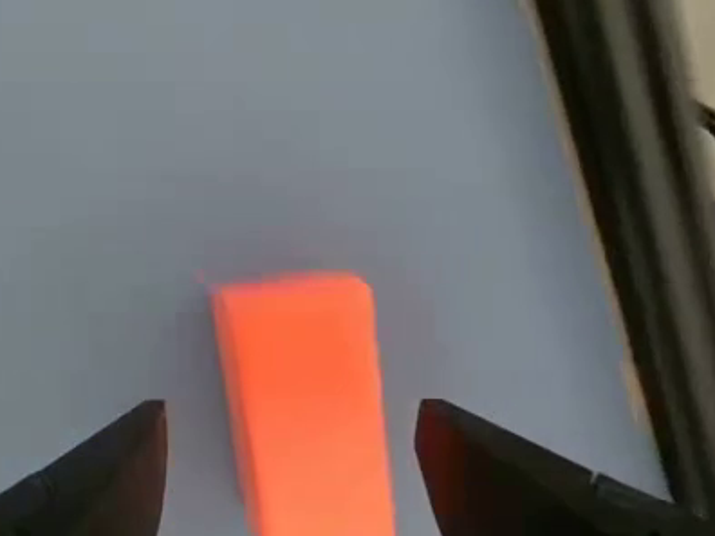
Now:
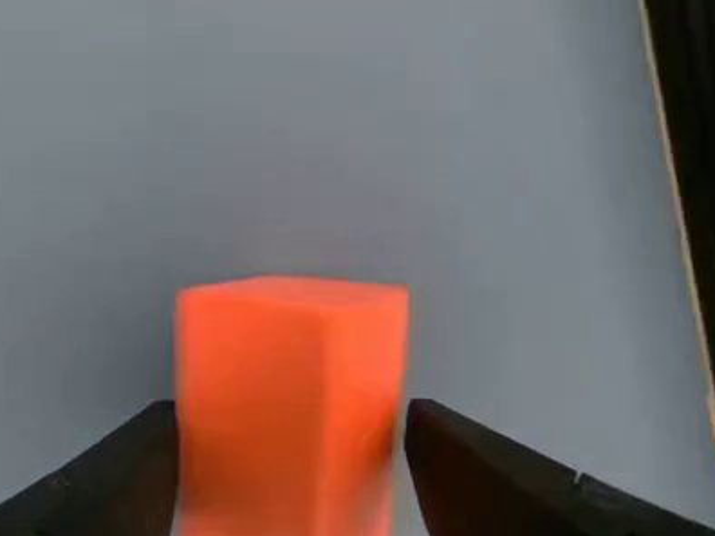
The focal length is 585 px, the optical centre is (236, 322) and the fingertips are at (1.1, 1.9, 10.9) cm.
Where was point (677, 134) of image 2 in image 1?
[576, 128]
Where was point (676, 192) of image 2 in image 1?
[580, 182]
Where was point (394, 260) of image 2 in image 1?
[356, 259]
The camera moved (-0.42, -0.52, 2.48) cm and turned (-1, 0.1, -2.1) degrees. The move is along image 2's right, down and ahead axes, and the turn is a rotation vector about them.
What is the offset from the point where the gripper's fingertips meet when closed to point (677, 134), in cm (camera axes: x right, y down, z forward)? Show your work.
Match in image 1: (576, 128)
Lens distortion: small
Corrected for the turn = (576, 128) rotated by (1, -0.1, 2.1) degrees = (584, 129)
Disparity in x = 584 - 677 = -93 px
Pixels from centre = 584 - 236 = 348 px
Depth = (focal length · move right - pixels from centre · move ahead) / disparity = (585 · (-0.42) - 348 · 2.48) / (-93) = (-245.7 - 863.04) / (-93) = -1108.74 / (-93) = 11.9 cm
Right of the camera = (x - centre x) · depth / focal length = (677 - 236) · 11.9 / 585 = 9.0 cm
Down from the camera = (y - centre y) · depth / focal length = (134 - 322) · 11.9 / 585 = -3.8 cm
From the fingertips = (right, down, depth) - fingertips = (9.0, -3.8, 11.9) - (1.1, 1.9, 10.9) = (7.9, -5.7, 1.0) cm
Between the fingers? no
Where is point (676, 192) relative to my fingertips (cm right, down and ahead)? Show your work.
Match in image 1: (580, 182)
Lens distortion: small
Corrected for the turn = (580, 182) rotated by (1, -0.1, 2.1) degrees = (585, 184)
Disparity in x = 585 - 676 = -91 px
Pixels from centre = 585 - 236 = 349 px
Depth = (focal length · move right - pixels from centre · move ahead) / disparity = (585 · (-0.42) - 349 · 2.48) / (-91) = (-245.7 - 865.52) / (-91) = -1111.22 / (-91) = 12.2 cm
Right of the camera ≈ 9.3 cm
Down from the camera ≈ -2.8 cm
From the fingertips = (right, down, depth) - fingertips = (9.3, -2.8, 12.2) - (1.1, 1.9, 10.9) = (8.2, -4.7, 1.3) cm
Between the fingers? no
